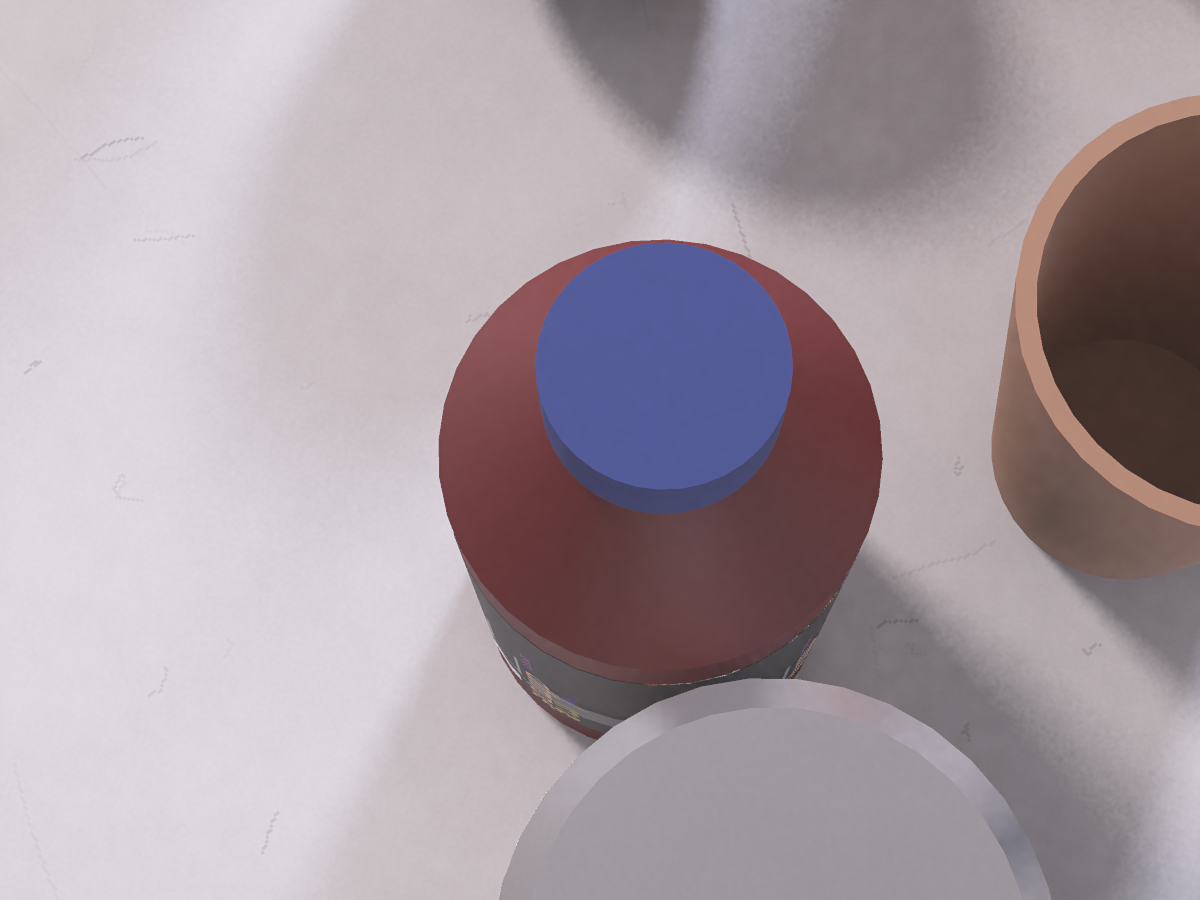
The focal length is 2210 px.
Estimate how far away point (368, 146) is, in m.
0.407
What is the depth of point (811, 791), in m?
0.256
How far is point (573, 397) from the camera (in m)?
0.256
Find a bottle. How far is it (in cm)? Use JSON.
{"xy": [657, 476], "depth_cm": 25.4}
